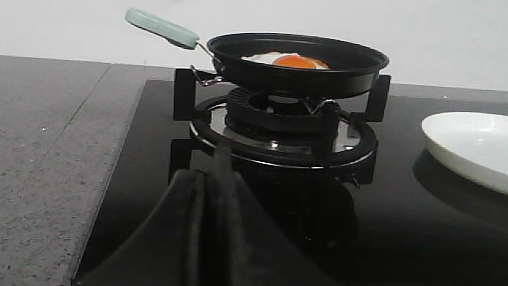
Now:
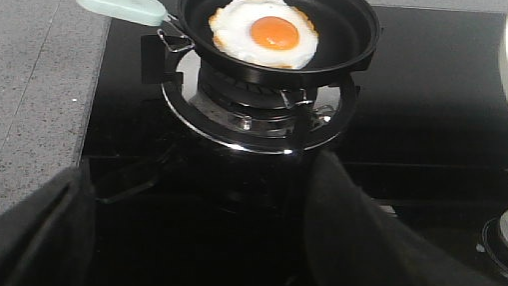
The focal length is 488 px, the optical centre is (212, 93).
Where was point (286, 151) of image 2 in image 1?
[314, 167]
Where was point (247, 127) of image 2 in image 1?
[273, 146]
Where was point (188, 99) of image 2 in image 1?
[216, 131]
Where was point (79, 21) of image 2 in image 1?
[112, 96]
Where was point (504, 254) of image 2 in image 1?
out of view
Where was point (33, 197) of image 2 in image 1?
on the gripper
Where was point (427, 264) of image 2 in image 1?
on the gripper
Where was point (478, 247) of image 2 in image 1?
out of view
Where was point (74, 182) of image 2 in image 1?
on the gripper
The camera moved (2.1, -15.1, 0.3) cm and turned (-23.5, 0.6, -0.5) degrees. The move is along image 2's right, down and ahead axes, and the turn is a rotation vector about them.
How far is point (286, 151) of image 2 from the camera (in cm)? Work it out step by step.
In image 1: (314, 167)
Lens distortion: small
Corrected for the turn = (314, 167) rotated by (23.5, -0.6, 0.5) degrees = (311, -36)
Disparity in y = -36 - 151 = -187 px
Pixels from centre = -36 - 93 = -129 px
Depth = (focal length * move down - pixels from centre * move ahead) / disparity = (488 * (-15.1) - (-129) * 0.3) / (-187) = (-7368.8 - (-38.7)) / (-187) = -7330.1 / (-187) = 39.2 cm
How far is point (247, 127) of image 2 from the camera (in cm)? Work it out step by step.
In image 1: (273, 146)
Lens distortion: small
Corrected for the turn = (273, 146) rotated by (23.5, -0.6, 0.5) degrees = (271, -58)
Disparity in y = -58 - 127 = -185 px
Pixels from centre = -58 - 93 = -151 px
Depth = (focal length * move down - pixels from centre * move ahead) / disparity = (488 * (-15.1) - (-151) * 0.3) / (-185) = (-7368.8 - (-45.3)) / (-185) = -7323.5 / (-185) = 39.6 cm
